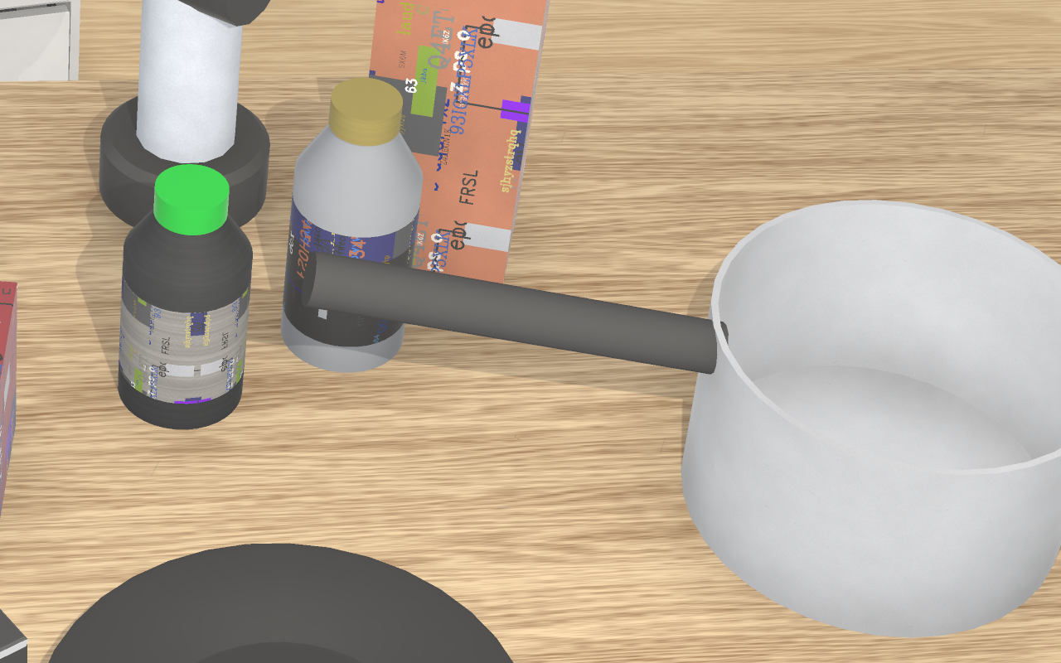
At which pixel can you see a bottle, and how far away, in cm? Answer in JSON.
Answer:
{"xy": [352, 218], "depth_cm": 121.2}

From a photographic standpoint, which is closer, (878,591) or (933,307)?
(878,591)

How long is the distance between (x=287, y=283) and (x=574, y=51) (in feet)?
4.755

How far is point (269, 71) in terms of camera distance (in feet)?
8.533

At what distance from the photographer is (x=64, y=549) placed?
116.8 cm

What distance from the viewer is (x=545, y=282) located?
1.332 meters

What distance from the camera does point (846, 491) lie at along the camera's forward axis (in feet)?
3.739

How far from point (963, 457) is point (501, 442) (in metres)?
0.203

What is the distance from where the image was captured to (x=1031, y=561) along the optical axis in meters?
1.188

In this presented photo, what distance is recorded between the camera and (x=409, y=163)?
1.222 meters

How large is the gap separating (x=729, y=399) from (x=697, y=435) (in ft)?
0.154

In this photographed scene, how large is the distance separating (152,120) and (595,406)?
23.7 cm

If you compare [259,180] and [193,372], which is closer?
[193,372]

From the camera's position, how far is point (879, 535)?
1.150 m

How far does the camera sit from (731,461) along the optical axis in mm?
1178

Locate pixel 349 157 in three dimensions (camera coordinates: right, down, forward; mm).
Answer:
(-75, -72, 1206)

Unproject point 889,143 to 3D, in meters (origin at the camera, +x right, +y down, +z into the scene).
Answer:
(0.179, -0.093, 1.446)

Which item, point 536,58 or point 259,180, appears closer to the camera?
point 536,58
